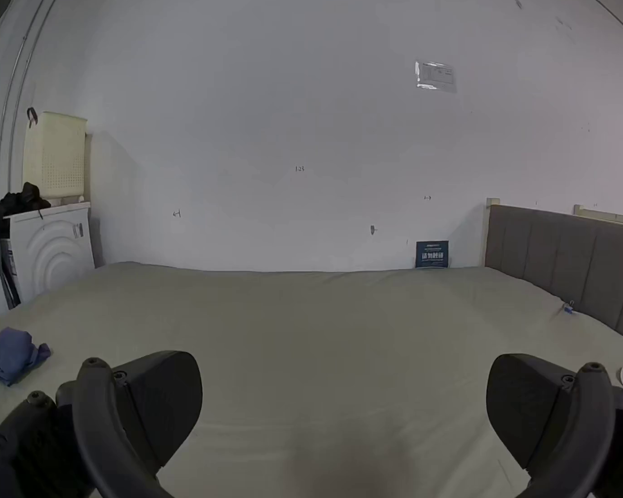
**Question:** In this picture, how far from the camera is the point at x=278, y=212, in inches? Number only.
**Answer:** 46.1

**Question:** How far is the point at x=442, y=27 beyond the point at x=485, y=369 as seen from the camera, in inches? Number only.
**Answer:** 18.9

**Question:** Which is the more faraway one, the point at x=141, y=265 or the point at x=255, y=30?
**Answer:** point at x=141, y=265

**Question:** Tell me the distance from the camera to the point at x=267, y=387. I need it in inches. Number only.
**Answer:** 17.7

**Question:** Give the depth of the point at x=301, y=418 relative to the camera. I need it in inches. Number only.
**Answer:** 14.7

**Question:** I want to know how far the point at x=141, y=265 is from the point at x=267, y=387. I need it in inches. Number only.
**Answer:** 45.1

